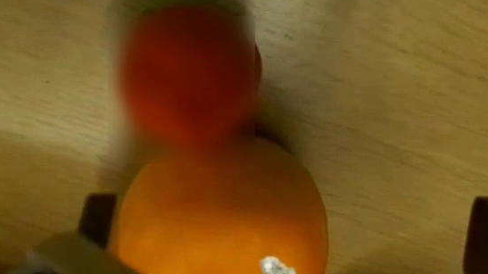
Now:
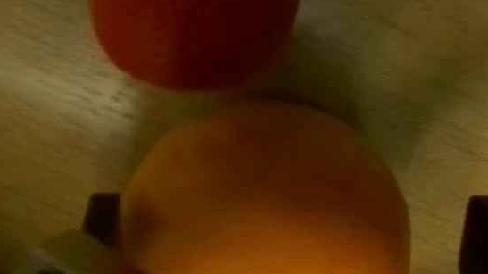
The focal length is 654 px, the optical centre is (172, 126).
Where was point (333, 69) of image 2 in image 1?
[295, 111]
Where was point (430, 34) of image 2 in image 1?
[362, 82]
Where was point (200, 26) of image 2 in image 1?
[194, 100]
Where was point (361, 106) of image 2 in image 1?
[319, 136]
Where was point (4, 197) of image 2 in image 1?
[57, 221]
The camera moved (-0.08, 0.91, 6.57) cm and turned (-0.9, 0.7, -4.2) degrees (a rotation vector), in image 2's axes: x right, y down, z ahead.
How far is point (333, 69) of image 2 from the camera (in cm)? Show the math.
In image 1: (295, 111)
Lens distortion: small
Corrected for the turn = (295, 111) rotated by (0.9, -0.7, 4.2) degrees = (288, 110)
Shift in x = 288 - 333 = -45 px
Pixels from centre = 288 - 172 = 116 px
Depth = (focal length × move right - pixels from centre × move ahead) / shift = (654 × (-0.08) - 116 × 6.57) / (-45) = (-52.32 - 762.12) / (-45) = -814.44 / (-45) = 18.1 cm
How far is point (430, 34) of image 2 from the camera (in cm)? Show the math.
In image 1: (362, 82)
Lens distortion: small
Corrected for the turn = (362, 82) rotated by (0.9, -0.7, 4.2) degrees = (357, 86)
Shift in x = 357 - 430 = -73 px
Pixels from centre = 357 - 172 = 185 px
Depth = (focal length × move right - pixels from centre × move ahead) / shift = (654 × (-0.08) - 185 × 6.57) / (-73) = (-52.32 - 1215.45) / (-73) = -1267.77 / (-73) = 17.4 cm
